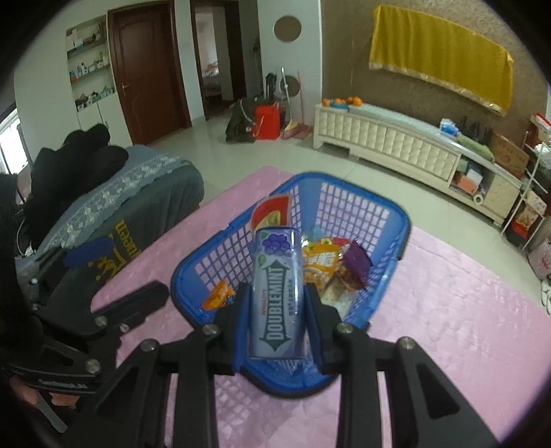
Input: In terms of distance from the camera, by what margin does the point at (288, 129) exceed the point at (234, 287)?
Output: 59.9 in
Input: Does the purple Doublemint gum bottle at pixel (278, 292) or the point at (227, 60) sit farther from the camera?
Output: the point at (227, 60)
Input: Estimate how far the purple Doublemint gum bottle at pixel (278, 292) lies from the point at (234, 287) in the physical scene.
Output: 6.9 in
Input: Camera-to-point at (389, 356) range?
Output: 2.5 in
Input: Let me know how far beyond the point at (226, 277) the point at (356, 66) sits along the viewing direction.
Output: 38.3 in
